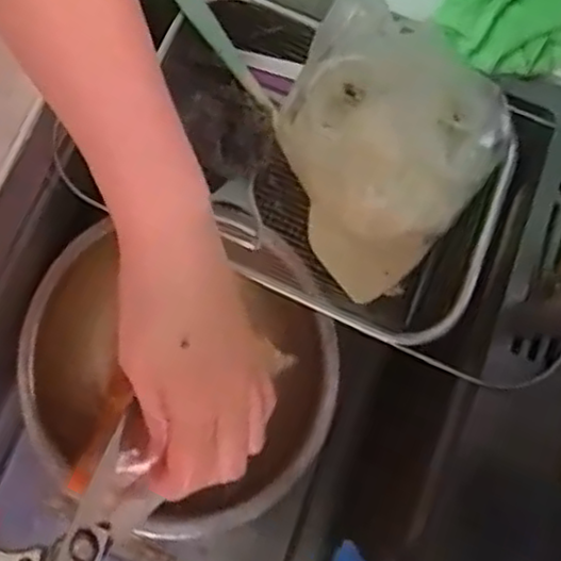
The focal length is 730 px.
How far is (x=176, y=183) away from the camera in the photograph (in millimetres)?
365

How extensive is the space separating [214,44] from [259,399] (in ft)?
0.983

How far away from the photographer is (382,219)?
59.2cm

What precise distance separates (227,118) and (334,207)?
113 mm

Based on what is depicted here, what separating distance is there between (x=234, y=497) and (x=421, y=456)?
0.208m

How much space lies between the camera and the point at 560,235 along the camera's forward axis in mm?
600

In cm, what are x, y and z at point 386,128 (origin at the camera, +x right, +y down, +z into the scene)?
(7.9, -11.5, 54.9)

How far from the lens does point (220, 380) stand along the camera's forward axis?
0.372 m

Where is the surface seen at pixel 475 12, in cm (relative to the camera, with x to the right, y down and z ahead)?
(15.3, -21.1, 56.7)

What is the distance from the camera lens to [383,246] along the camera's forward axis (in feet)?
1.969

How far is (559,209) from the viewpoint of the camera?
0.599m

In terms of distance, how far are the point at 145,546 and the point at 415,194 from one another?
16.43 inches

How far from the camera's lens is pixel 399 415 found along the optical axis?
786 mm

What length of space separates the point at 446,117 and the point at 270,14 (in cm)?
16.6

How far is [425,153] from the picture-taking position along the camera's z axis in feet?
1.816

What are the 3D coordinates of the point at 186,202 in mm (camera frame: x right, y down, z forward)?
(-48, -40, 369)

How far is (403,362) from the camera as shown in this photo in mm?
779
